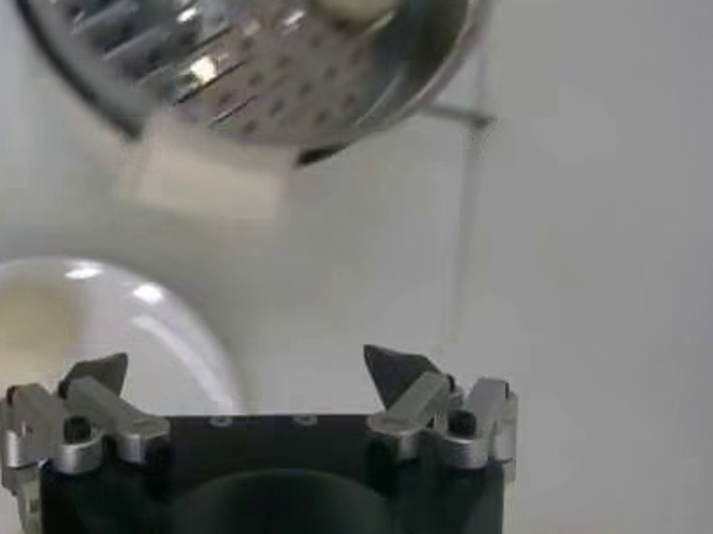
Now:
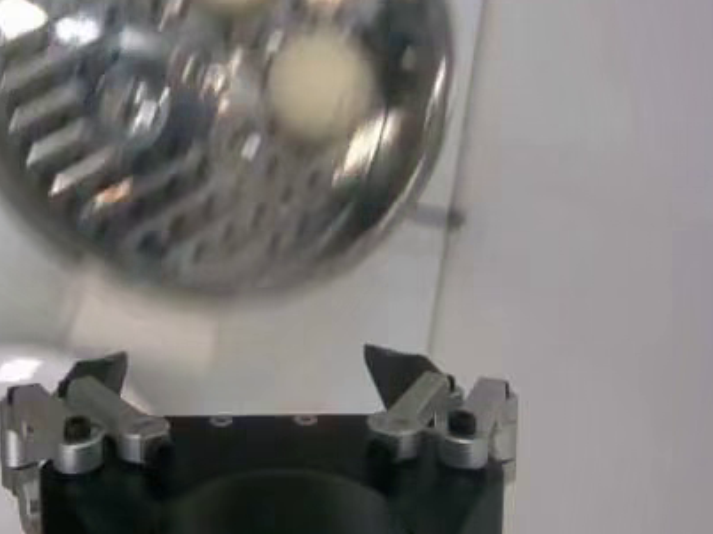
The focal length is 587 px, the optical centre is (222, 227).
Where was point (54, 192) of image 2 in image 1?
[105, 59]
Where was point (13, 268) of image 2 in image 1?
[48, 182]
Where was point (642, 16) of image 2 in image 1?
out of view
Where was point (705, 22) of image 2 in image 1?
out of view
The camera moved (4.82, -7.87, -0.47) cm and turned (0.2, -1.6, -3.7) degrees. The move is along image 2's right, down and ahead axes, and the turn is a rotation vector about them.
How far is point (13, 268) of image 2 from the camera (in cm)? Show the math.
Same point in image 1: (48, 182)
Lens distortion: small
Without the rotation = (48, 182) rotated by (-0.2, 1.6, 3.7) degrees = (69, 174)
Shift in y = 174 − 268 = -94 px
Pixels from centre = 174 − 227 = -53 px
Depth = (focal length × move down − pixels from centre × move ahead) / shift = (587 × (-7.87) − (-53) × (-0.47)) / (-94) = (-4619.69 − 24.91) / (-94) = -4644.6 / (-94) = 49.4 cm
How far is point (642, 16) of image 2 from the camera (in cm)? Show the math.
Same point in image 1: out of view, so can't triangulate
Depth by eye ≈ 45.9 cm
